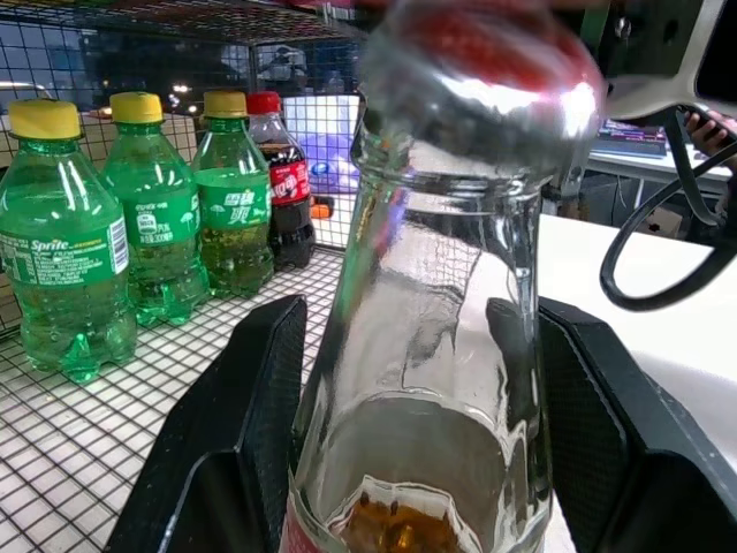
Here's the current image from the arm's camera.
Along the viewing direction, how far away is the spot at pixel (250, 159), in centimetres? 34.7cm
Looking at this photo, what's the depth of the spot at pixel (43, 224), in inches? 9.2in
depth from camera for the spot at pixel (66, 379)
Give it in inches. 11.0in
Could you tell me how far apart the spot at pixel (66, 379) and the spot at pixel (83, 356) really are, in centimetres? 2.1cm
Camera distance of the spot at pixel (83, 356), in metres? 0.274m
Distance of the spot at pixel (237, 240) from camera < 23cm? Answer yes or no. no
